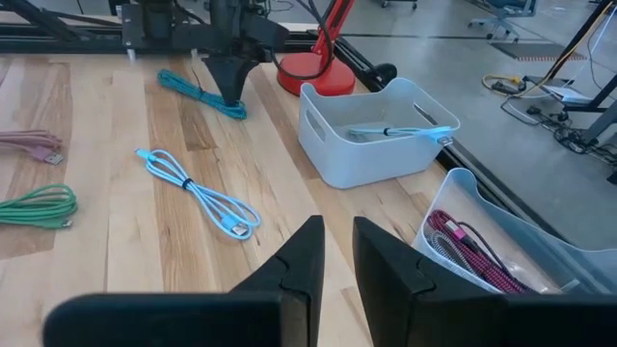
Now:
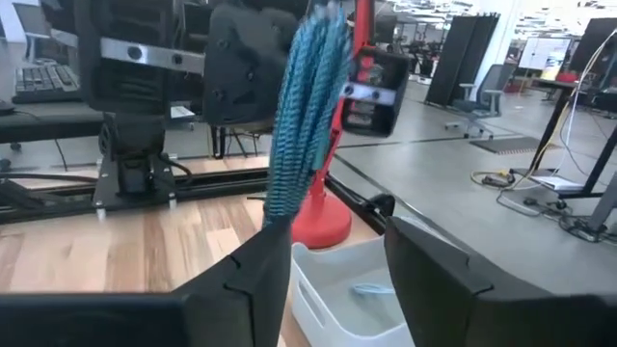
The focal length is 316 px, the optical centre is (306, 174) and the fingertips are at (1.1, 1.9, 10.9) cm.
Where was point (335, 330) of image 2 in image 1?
[333, 139]
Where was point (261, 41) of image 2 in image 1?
out of view
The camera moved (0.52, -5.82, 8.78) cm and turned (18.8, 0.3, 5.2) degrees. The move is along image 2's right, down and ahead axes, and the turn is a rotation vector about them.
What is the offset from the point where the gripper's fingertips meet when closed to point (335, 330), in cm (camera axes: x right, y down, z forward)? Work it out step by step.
Same point in image 1: (333, 139)
Lens distortion: small
Corrected for the turn = (333, 139) rotated by (-18.8, -0.3, -5.2) degrees = (333, 241)
Shift in y = 241 − 330 = -89 px
Pixels from centre = 241 − 174 = 67 px
Depth = (focal length × move down − pixels from centre × move ahead) ÷ shift = (316 × (-5.82) − 67 × 8.78) ÷ (-89) = (-1839.12 − 588.26) ÷ (-89) = -2427.38 ÷ (-89) = 27.3 cm
Right of the camera = (x − centre x) × depth ÷ focal length = (335 − 306) × 27.3 ÷ 316 = 2.5 cm
Down from the camera = (y − centre y) × depth ÷ focal length = (330 − 174) × 27.3 ÷ 316 = 13.5 cm
From the fingertips = (right, down, depth) − fingertips = (2.5, 13.5, 27.3) − (1.1, 1.9, 10.9) = (1.4, 11.6, 16.4) cm
Between the fingers? no
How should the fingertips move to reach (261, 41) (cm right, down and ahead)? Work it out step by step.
Same point in image 1: out of view, so can't triangulate
Estimated depth ≈ 15.0 cm
Right of the camera = (x − centre x) × depth ÷ focal length = (261 − 306) × 15.0 ÷ 316 = -2.1 cm
Down from the camera = (y − centre y) × depth ÷ focal length = (41 − 174) × 15.0 ÷ 316 = -6.3 cm
From the fingertips = (right, down, depth) − fingertips = (-2.1, -6.3, 15.0) − (1.1, 1.9, 10.9) = (-3.2, -8.2, 4.1) cm
Between the fingers? no
